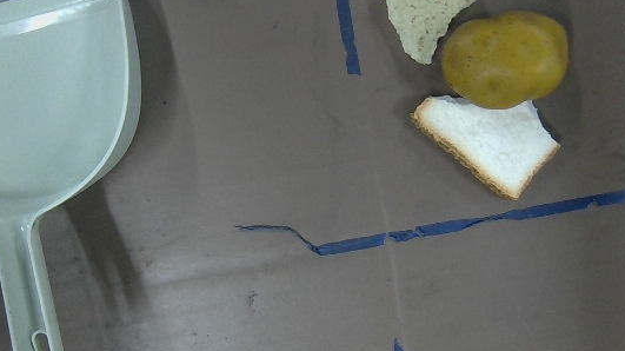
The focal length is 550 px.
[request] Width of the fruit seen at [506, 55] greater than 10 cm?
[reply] no
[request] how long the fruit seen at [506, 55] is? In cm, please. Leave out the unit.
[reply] 9.1
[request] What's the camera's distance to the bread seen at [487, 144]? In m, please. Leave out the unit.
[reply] 0.433
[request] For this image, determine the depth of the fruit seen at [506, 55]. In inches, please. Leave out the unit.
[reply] 15.1
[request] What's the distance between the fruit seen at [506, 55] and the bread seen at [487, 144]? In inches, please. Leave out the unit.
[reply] 2.9
